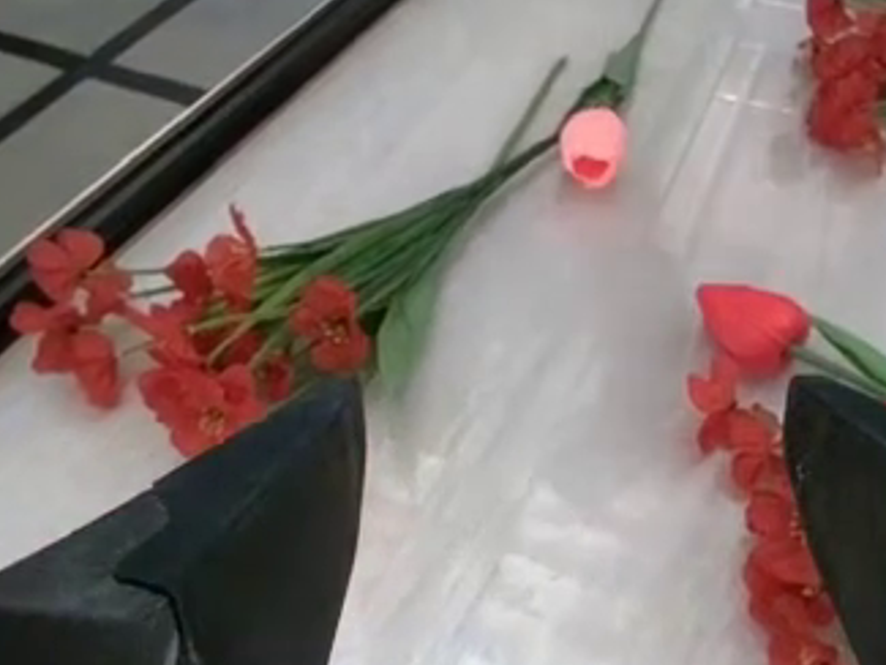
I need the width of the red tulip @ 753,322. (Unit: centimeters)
3.8
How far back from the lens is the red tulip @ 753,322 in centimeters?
33.6
